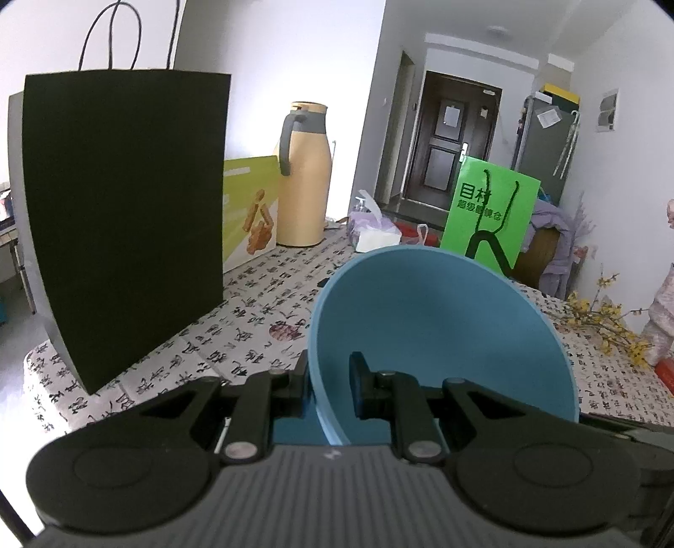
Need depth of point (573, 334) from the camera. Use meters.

0.567 m

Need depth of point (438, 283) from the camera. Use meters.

0.202 m

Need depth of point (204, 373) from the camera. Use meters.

0.356 m

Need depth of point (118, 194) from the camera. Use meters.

0.256 m

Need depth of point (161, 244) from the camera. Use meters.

0.336 m

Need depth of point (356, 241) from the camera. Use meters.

0.762 m

